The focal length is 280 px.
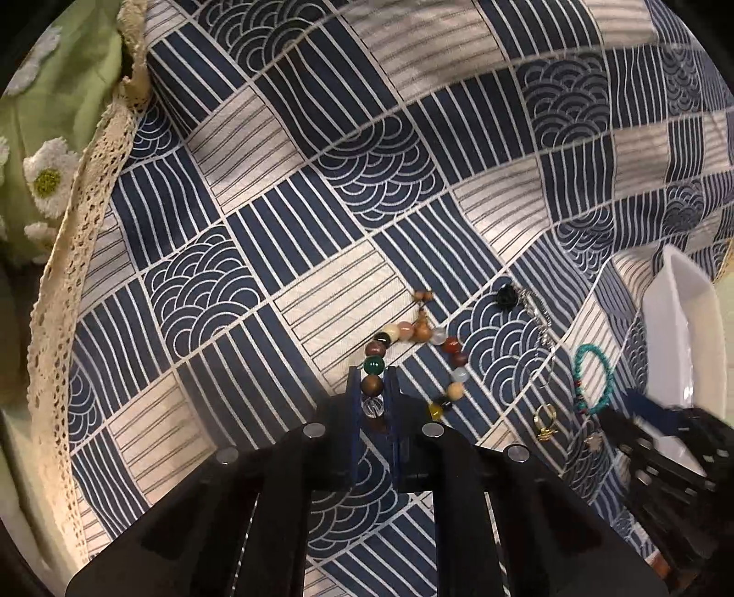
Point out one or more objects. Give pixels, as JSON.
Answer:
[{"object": "green daisy cushion", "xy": [51, 175]}, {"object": "multicoloured bead bracelet", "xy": [452, 345]}]

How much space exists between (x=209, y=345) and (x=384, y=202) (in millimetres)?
149

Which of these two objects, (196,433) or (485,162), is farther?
(485,162)

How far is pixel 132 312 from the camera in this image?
143mm

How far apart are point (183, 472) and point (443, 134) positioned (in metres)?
0.269

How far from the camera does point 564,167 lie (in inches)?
6.21

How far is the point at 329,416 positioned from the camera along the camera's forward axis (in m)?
0.085

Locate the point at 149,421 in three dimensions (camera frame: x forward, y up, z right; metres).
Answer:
(0.125, -0.071, -0.133)

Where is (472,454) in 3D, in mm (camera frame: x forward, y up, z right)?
(63, -39, 28)

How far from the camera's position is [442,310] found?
0.572ft

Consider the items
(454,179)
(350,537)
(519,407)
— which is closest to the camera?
(350,537)

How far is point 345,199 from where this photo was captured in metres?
0.187

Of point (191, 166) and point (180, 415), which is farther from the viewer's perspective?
point (191, 166)

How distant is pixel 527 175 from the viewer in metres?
0.173

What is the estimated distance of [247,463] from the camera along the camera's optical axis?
6.2 cm

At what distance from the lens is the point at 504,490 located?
53 mm

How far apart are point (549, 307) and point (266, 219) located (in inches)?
8.63

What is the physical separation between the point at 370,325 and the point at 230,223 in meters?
0.118
